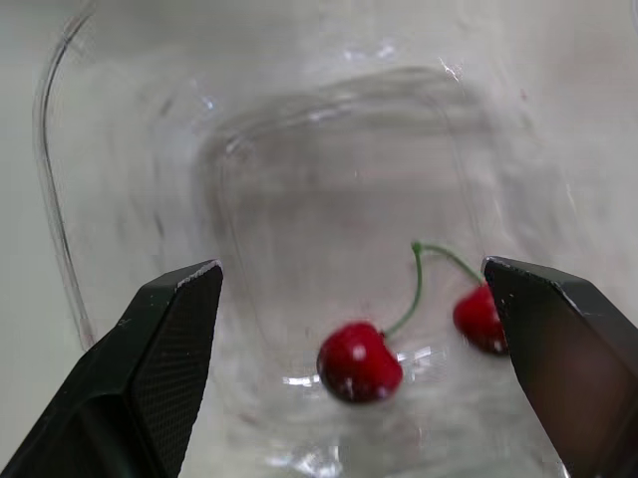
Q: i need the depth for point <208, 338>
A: I'd say 8.9 centimetres.
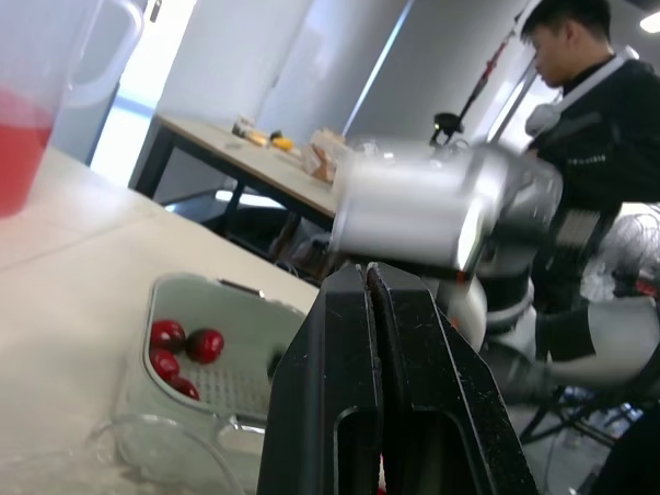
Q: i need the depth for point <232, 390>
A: I'd say 34.9 centimetres.
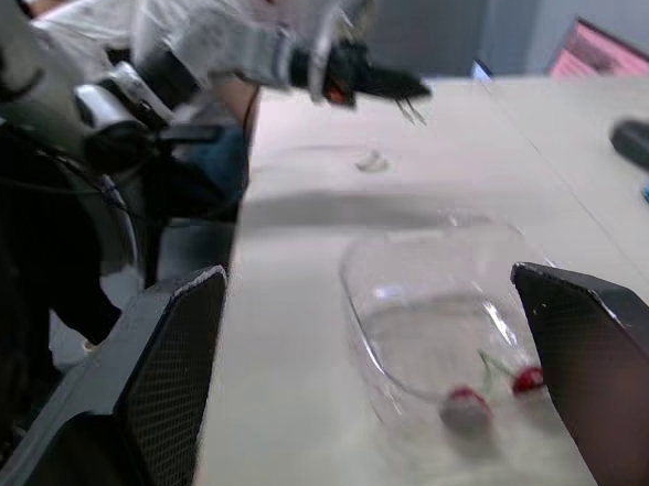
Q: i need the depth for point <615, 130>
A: I'd say 56.1 centimetres.
